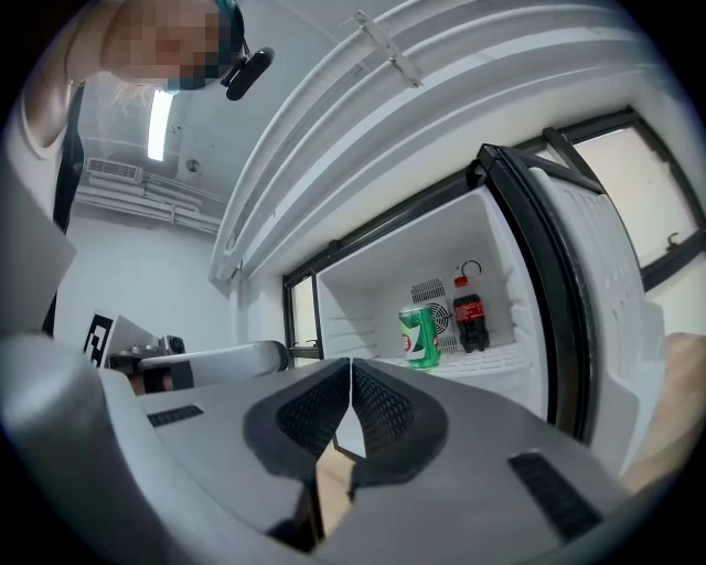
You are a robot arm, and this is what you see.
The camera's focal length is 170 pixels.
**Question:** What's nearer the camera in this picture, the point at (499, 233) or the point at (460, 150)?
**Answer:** point at (499, 233)

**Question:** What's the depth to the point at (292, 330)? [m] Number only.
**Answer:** 1.71

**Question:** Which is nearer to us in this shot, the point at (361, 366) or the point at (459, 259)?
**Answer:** point at (361, 366)

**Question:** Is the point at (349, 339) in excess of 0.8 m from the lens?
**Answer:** no

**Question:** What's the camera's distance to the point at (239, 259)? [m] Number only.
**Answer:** 1.70

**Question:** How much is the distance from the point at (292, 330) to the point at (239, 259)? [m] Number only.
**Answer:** 1.02

